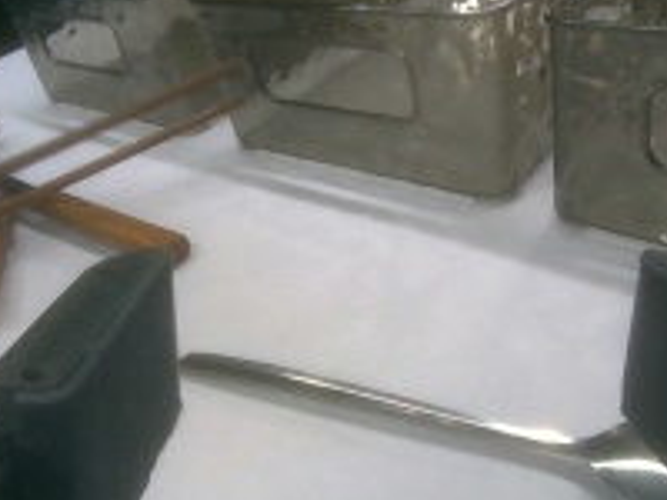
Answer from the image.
How far into the scene is point (648, 181), counting from the camera?
About 22.7cm from the camera.

Tell me the distance from the viewpoint to the spoon at pixel (415, 421).
Close to 20.6cm.

Guess how far point (245, 28) is from the lens.
That's 30.6cm.

Can you tell if point (188, 265) is closer to the camera than point (65, 461)? (Y/N)
N

